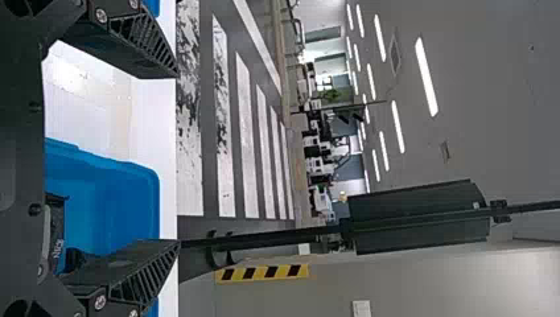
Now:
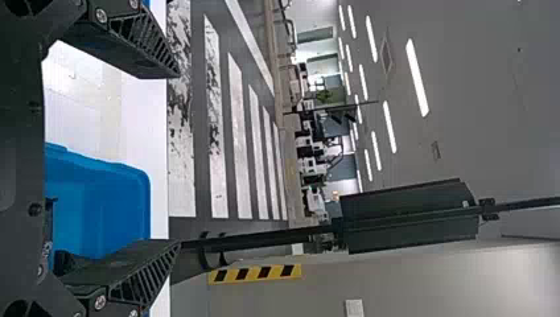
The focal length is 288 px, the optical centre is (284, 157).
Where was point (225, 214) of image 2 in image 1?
[232, 213]
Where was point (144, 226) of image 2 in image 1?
[153, 225]
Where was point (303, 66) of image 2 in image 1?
[310, 66]
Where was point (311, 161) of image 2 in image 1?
[318, 161]
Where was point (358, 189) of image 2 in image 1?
[365, 189]
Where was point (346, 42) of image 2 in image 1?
[354, 42]
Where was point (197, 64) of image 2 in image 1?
[205, 63]
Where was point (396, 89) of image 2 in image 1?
[405, 88]
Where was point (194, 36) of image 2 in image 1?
[202, 36]
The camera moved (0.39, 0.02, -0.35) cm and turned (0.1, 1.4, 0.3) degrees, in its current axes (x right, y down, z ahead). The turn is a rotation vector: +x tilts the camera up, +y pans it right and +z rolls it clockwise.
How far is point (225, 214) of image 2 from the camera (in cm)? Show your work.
In image 1: (232, 213)
Lens distortion: small
Without the rotation = (232, 213) rotated by (-0.1, -1.4, -0.3) degrees = (225, 214)
Disparity in x = 225 - 225 = 0 px, too small to triangulate
Estimated depth: about 296.3 cm
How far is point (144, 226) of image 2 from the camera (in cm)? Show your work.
In image 1: (153, 225)
Lens distortion: small
Without the rotation = (153, 225) rotated by (-0.1, -1.4, -0.3) degrees = (145, 227)
Disparity in x = 145 - 144 = 1 px, too small to triangulate
Estimated depth: about 47.2 cm
